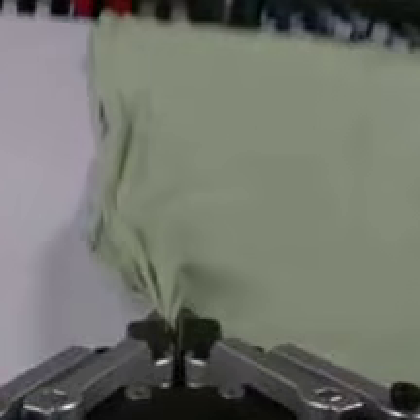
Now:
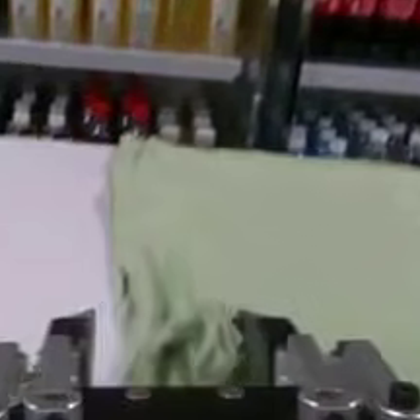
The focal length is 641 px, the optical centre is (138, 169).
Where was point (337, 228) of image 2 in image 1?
[270, 83]
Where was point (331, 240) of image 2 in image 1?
[263, 90]
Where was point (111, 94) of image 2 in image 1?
out of view
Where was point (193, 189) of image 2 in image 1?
[158, 53]
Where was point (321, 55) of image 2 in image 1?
out of view
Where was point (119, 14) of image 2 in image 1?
out of view
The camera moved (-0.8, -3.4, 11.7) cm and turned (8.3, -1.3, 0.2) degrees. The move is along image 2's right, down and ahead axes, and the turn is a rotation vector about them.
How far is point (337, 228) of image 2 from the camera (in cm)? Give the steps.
Same point in image 1: (270, 83)
Lens distortion: small
Corrected for the turn = (270, 83) rotated by (-8.3, 1.3, -0.2) degrees = (284, 176)
Parallax in x = 284 − 337 = -53 px
Pixels from centre = 284 − 138 = 146 px
Depth = (focal length × move right − pixels from centre × move ahead) / parallax = (641 × (-0.8) − 146 × 11.7) / (-53) = (-512.8 − 1708.2) / (-53) = -2221 / (-53) = 41.9 cm
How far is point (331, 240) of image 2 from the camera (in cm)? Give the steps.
Same point in image 1: (263, 90)
Lens distortion: small
Corrected for the turn = (263, 90) rotated by (-8.3, 1.3, -0.2) degrees = (277, 183)
Parallax in y = 183 − 240 = -57 px
Pixels from centre = 183 − 169 = 14 px
Depth = (focal length × move down − pixels from centre × move ahead) / parallax = (641 × (-3.4) − 14 × 11.7) / (-57) = (-2179.4 − 163.8) / (-57) = -2343.2 / (-57) = 41.1 cm
